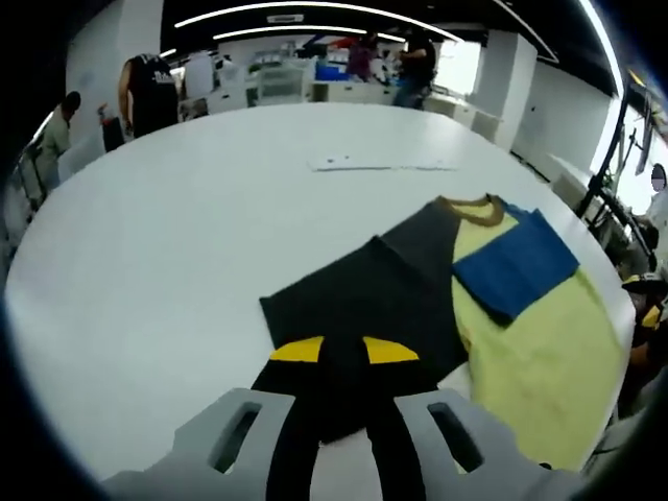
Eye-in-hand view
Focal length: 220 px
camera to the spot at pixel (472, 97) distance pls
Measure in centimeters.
289.5cm

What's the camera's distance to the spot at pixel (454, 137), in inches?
22.7in

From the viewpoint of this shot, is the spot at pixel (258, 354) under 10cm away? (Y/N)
N

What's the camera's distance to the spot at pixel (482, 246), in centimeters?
22.7cm

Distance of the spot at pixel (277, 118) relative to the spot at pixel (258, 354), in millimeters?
617mm

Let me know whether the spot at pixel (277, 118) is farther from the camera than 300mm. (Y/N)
Y

